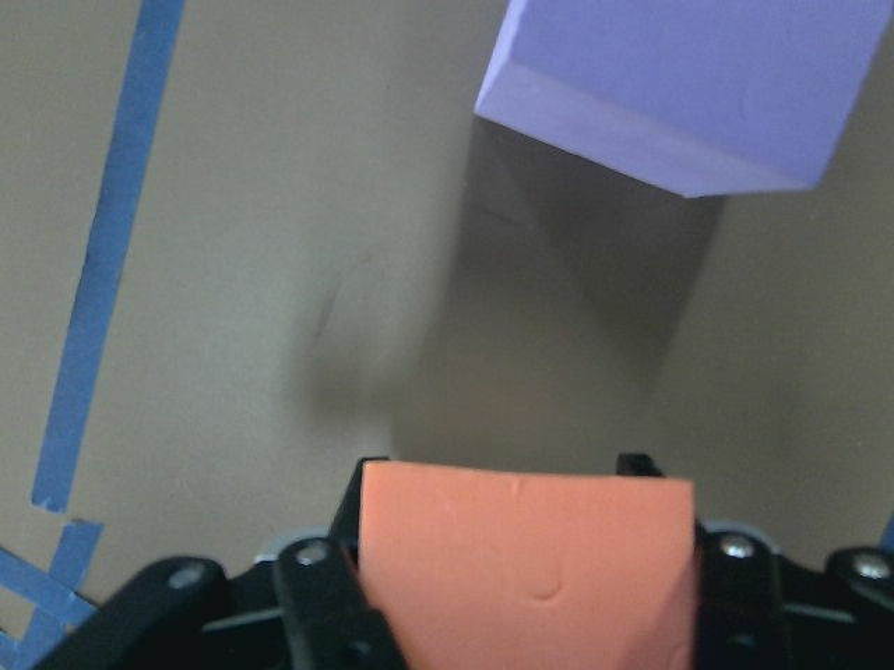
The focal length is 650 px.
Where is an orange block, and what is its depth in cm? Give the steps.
Location: (495, 571)
Endpoints: (359, 566), (693, 566)
Size in pixels = 693 - 359 = 334 px
Physical size ~ 5.5 cm
Distance from the camera = focal length * physical size / size in pixels = 650 * 5.5 / 334 = 10.7 cm
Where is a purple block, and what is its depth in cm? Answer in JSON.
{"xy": [693, 97], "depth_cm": 11.6}
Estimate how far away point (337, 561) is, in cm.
10.5
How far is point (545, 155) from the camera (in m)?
0.18
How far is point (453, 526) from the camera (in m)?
0.12
